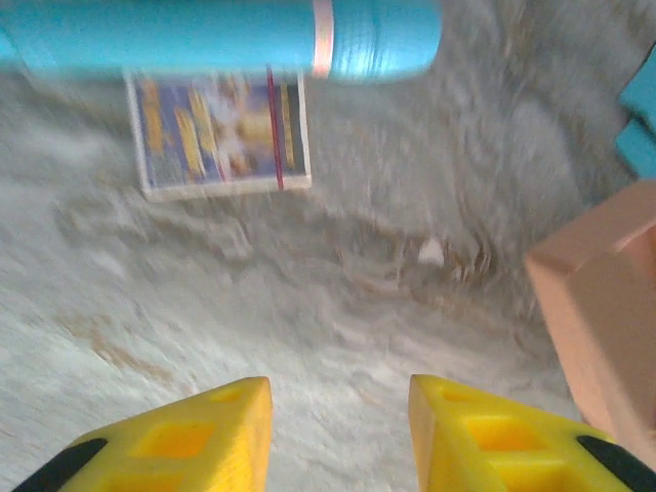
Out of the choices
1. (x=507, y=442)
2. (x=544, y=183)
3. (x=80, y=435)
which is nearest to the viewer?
(x=507, y=442)

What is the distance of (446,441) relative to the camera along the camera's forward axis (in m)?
0.064

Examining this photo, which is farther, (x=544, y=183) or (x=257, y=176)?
(x=544, y=183)

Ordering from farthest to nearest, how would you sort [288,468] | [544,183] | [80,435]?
[544,183] → [288,468] → [80,435]

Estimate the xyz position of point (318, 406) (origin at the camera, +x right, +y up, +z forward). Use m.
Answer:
(-0.010, -0.108, 0.272)

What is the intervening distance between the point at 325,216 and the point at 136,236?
109 millimetres

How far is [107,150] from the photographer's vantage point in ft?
0.686

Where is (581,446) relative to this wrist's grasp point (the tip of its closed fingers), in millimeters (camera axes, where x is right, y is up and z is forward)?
(36, 5, -34)

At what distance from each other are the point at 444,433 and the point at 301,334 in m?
0.201

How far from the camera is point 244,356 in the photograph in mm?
250

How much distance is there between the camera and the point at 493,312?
0.306m

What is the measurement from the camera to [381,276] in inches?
10.68

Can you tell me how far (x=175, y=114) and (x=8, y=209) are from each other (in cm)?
9.7

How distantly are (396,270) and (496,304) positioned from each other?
9.2 cm

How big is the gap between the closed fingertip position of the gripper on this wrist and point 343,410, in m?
0.202

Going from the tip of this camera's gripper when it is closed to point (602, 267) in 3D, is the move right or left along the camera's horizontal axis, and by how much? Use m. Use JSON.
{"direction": "right", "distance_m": 0.136}

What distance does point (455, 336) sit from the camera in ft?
0.980

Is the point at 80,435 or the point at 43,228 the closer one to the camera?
the point at 43,228

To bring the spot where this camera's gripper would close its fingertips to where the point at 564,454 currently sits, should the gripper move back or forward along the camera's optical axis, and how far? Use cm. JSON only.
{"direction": "back", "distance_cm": 3.5}

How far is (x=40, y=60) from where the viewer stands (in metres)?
0.176

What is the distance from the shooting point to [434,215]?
10.88 inches

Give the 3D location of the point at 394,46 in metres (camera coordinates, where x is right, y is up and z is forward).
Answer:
(0.031, 0.103, 0.206)

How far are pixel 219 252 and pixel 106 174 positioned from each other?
0.072m

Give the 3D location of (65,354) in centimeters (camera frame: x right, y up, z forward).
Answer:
(-14.7, -5.9, 21.8)

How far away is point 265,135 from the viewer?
0.705 feet

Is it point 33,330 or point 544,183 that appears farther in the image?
point 544,183

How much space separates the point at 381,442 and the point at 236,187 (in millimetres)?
211
